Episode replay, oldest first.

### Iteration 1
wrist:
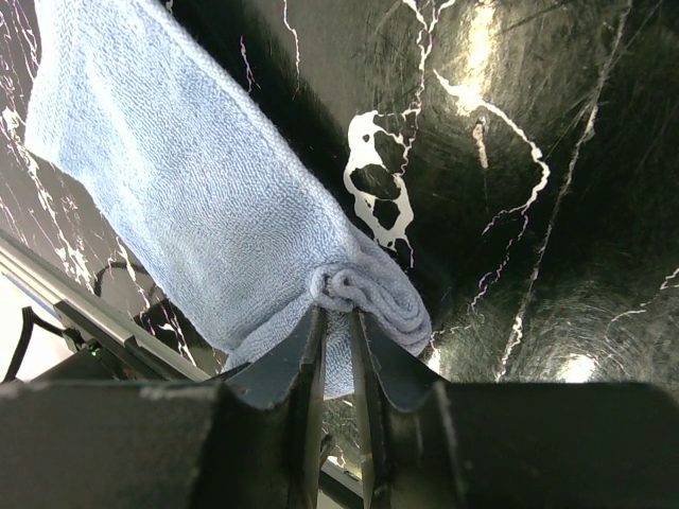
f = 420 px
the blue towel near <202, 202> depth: 0.161 m
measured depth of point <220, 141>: 0.143 m
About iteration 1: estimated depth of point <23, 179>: 0.330 m

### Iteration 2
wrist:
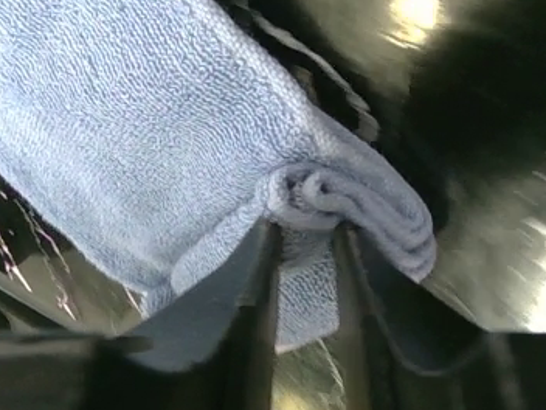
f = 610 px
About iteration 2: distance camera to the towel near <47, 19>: 0.158 m
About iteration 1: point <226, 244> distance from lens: 0.165 m
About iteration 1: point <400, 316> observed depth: 0.137 m
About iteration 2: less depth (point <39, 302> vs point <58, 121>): Point <58, 121>
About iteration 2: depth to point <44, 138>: 0.192 m
